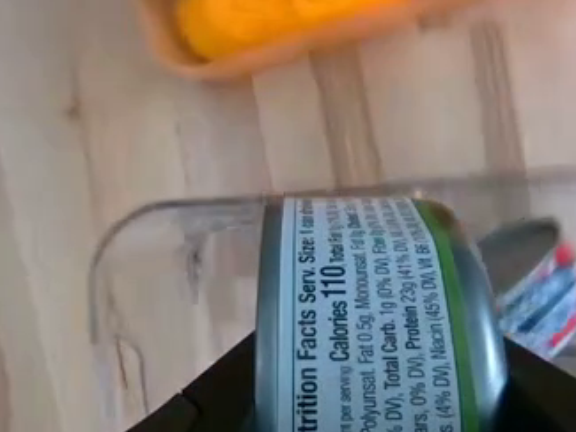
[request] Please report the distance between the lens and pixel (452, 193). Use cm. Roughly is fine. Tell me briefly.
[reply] Depth: 30 cm.
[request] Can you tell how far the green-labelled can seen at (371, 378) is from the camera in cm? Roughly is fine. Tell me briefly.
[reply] 7 cm or so.
